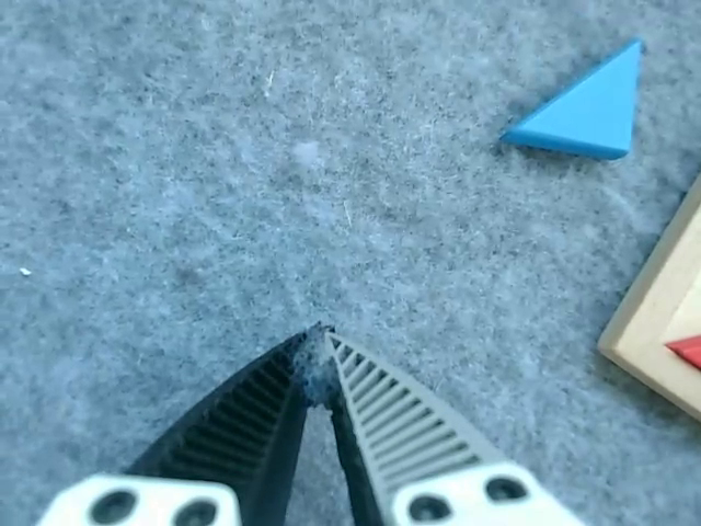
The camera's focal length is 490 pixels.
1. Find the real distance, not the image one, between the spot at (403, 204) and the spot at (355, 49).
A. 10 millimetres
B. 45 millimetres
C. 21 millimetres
B.
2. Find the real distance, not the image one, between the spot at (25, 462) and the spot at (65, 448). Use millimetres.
10 millimetres
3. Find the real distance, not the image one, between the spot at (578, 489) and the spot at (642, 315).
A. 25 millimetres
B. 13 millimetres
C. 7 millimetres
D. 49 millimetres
D.
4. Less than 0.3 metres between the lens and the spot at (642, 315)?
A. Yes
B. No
A.
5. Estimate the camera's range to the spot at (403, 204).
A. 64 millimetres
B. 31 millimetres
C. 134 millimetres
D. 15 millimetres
C.
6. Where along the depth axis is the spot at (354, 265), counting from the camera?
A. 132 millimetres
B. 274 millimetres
A.
